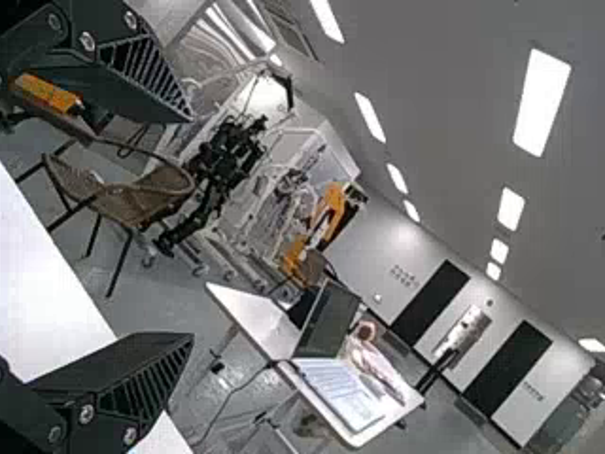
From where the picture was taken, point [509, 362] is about 789 cm away.
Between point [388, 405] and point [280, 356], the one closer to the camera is point [280, 356].
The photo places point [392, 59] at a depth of 403 cm.
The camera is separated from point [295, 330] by 141 cm.
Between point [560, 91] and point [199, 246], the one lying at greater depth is point [199, 246].
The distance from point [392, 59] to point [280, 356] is 370 cm.
